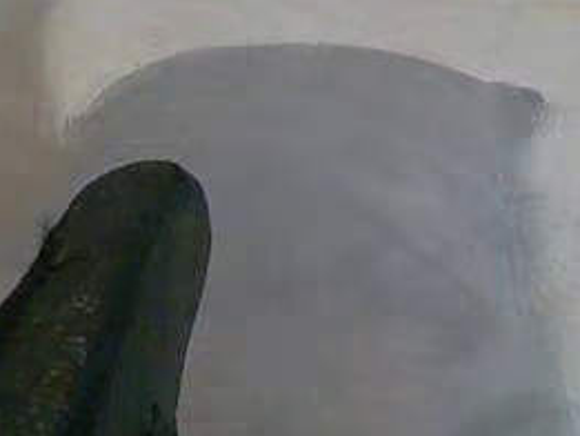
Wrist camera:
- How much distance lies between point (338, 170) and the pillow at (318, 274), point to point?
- 5.6 cm
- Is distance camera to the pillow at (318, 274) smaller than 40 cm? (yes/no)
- Yes
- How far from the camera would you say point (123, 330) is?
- 7.1 cm
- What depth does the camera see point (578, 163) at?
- 51.1 cm
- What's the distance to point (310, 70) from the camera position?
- 38.1 cm
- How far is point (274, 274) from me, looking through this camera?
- 27.6 cm
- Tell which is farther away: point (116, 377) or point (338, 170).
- Point (338, 170)
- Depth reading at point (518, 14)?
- 67.7 cm
